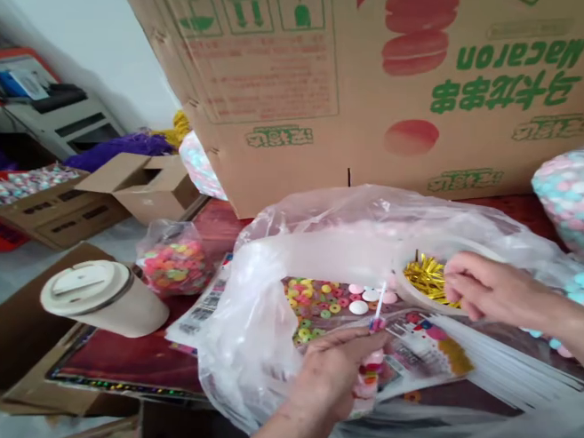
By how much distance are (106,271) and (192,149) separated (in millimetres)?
432

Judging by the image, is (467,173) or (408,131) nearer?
(408,131)

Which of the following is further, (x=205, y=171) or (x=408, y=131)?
(x=205, y=171)

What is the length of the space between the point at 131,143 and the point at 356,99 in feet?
6.486

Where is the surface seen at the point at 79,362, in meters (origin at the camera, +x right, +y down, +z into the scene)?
(-0.284, 0.260, 0.410)

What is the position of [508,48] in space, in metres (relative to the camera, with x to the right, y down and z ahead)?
(0.302, -0.315, 0.376)

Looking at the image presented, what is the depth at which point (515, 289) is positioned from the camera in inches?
8.21

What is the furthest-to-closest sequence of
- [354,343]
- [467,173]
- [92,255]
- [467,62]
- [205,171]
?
1. [92,255]
2. [205,171]
3. [467,173]
4. [467,62]
5. [354,343]

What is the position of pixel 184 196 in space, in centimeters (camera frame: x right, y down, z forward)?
(-49.9, -13.9, 145.2)

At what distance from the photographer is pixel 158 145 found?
206.0cm

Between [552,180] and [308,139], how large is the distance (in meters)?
0.435

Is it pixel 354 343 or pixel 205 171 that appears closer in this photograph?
pixel 354 343

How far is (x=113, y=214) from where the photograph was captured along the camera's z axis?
1750mm

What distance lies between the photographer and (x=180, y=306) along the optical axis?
1.504 ft

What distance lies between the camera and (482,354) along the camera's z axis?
1.006 feet

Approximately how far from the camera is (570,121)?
0.450m

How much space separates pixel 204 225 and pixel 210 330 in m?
0.426

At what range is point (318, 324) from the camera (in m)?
0.389

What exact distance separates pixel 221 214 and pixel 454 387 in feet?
1.921

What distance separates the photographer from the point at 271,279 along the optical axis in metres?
0.256

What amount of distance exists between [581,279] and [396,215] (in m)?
0.284

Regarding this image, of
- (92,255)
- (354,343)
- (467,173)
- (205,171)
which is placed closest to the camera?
(354,343)

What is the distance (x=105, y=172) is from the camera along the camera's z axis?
62.95 inches
